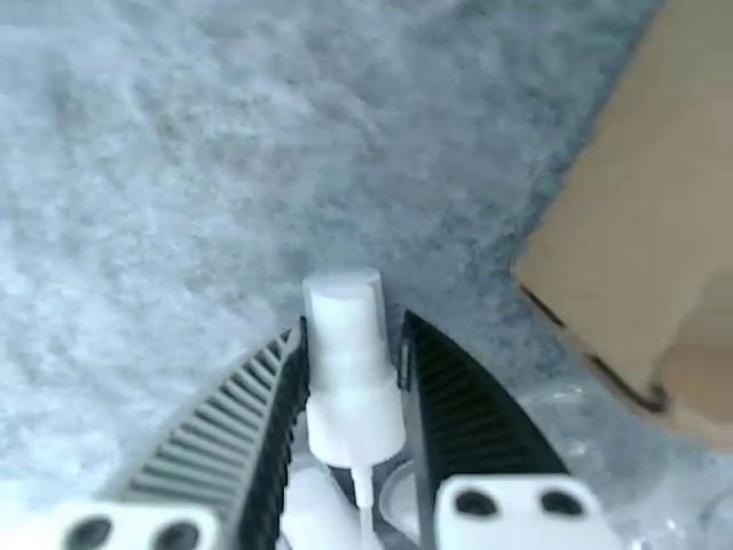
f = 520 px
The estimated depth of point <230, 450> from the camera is 0.088 m.
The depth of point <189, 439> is 0.090 m.
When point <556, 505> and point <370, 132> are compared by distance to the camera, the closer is point <556, 505>.
